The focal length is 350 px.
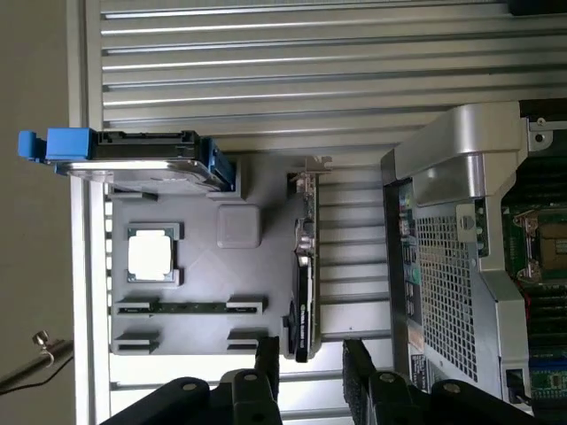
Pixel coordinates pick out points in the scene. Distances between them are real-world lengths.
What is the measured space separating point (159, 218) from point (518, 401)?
33.0 centimetres

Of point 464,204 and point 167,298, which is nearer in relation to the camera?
point 464,204

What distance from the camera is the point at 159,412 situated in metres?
0.08

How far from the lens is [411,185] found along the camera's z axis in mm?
324

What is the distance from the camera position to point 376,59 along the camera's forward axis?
1.257ft

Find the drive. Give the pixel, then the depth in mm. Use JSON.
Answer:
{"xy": [146, 158], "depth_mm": 221}

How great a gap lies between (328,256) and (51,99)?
4.309ft

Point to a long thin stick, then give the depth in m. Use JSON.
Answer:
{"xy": [190, 308], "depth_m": 0.347}

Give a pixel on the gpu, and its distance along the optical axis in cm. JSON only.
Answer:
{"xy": [302, 266], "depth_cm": 29.1}

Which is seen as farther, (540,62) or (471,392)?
(540,62)

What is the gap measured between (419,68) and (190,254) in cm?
32.1

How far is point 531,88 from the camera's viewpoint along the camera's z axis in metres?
0.38

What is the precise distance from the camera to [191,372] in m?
0.37

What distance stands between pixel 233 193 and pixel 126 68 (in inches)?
7.86

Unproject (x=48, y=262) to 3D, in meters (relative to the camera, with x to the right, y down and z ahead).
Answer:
(-0.823, 0.161, 1.211)

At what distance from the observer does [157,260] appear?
35.0 centimetres

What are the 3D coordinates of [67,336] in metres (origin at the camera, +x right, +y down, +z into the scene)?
(-0.748, 0.416, 1.201)

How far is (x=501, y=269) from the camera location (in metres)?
0.21

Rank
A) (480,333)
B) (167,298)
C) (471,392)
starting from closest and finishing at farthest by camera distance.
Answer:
1. (471,392)
2. (480,333)
3. (167,298)

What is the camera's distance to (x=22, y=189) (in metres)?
1.23
